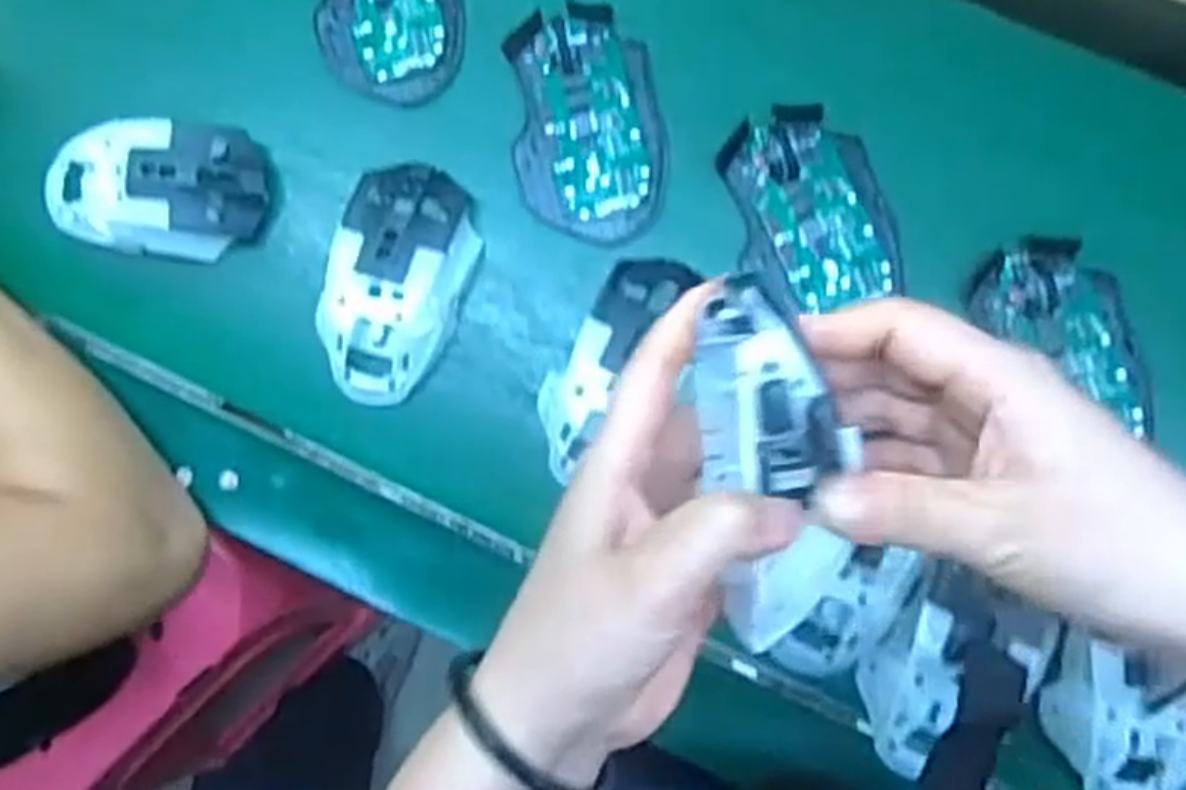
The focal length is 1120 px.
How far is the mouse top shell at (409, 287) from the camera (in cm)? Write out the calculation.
Edges: (441, 169), (350, 401)
Real size ≈ 12.1 cm
Apparent size = √((441 - 350)² + (401 - 169)²) = 249 px
Distance = focal length × real size / apparent size = 1120 × 12.1 / 249 = 54.4 cm
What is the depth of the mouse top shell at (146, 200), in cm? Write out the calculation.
Edges: (46, 173), (277, 203)
Real size ≈ 11.6 cm
Apparent size = √((277 - 46)² + (203 - 173)²) = 233 px
Distance = focal length × real size / apparent size = 1120 × 11.6 / 233 = 55.8 cm
